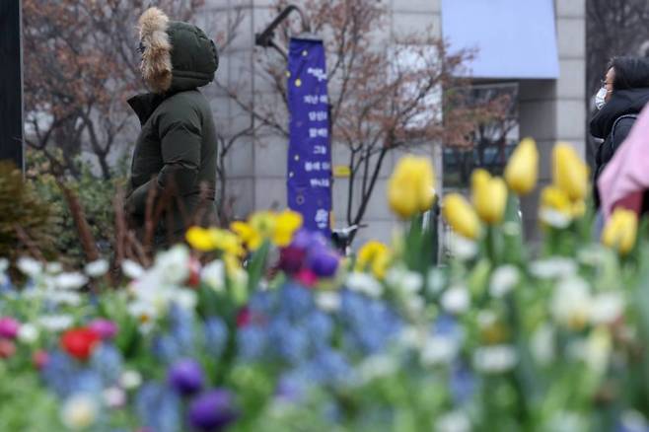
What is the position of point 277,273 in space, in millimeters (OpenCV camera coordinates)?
(-142, 174, 6912)

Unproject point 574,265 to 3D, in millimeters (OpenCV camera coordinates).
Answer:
(539, 107, 4926)

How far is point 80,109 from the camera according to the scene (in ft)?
104

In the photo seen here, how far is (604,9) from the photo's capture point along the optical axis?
54454 mm

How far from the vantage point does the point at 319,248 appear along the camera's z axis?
5.23m

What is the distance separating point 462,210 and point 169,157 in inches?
203

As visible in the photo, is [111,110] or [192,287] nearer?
[192,287]

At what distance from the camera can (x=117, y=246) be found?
7195 mm

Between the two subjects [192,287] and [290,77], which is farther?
[290,77]

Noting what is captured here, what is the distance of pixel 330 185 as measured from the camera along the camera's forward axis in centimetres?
2633

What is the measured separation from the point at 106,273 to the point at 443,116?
28.6 metres

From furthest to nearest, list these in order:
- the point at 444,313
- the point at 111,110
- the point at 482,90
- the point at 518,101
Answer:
the point at 482,90 → the point at 518,101 → the point at 111,110 → the point at 444,313

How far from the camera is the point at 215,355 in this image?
4396 mm

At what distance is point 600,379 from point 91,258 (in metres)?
3.54

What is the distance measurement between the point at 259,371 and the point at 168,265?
928mm

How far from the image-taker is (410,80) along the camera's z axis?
3365 cm

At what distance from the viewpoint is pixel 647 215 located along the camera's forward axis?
6.46 meters

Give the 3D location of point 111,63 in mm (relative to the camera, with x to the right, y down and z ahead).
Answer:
(-2848, -2042, 30621)

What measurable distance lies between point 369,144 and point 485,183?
104ft

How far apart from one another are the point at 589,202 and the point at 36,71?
26.0 m

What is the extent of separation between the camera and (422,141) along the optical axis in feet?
115

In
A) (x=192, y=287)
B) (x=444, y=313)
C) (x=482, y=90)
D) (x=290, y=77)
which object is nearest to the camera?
(x=444, y=313)

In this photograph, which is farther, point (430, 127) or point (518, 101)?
point (518, 101)
